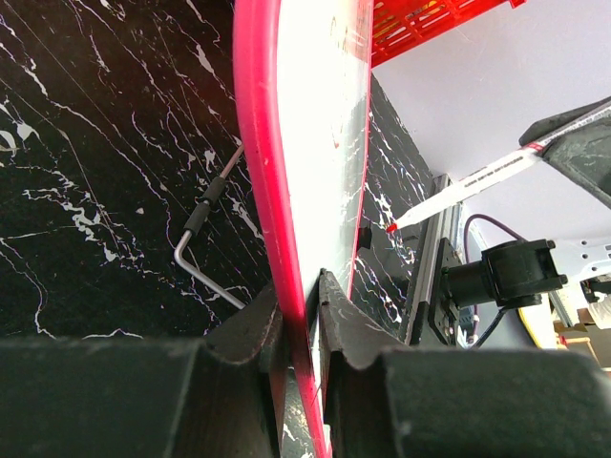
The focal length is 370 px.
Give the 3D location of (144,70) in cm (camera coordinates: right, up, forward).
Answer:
(-12.3, 12.3, 28.0)

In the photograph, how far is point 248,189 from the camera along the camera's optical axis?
0.32 m

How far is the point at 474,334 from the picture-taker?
60.5 cm

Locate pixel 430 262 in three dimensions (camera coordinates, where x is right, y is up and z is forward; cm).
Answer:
(18.4, -4.5, 55.6)

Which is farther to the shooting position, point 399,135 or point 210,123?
point 399,135

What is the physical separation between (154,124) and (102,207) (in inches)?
3.16

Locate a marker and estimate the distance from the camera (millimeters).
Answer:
(468, 182), 186 millimeters

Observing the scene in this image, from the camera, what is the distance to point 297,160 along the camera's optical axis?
0.10m

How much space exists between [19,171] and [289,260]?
0.19 meters

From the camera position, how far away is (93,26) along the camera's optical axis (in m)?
0.26

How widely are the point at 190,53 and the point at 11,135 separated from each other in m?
0.17

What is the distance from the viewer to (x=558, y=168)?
0.595 ft

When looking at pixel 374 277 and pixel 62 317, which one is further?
pixel 374 277

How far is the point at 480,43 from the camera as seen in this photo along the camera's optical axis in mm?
623

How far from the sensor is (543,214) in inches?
30.76

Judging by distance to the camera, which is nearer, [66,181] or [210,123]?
[66,181]

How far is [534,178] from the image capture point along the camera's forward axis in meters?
0.74

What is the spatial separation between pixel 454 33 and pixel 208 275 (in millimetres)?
609
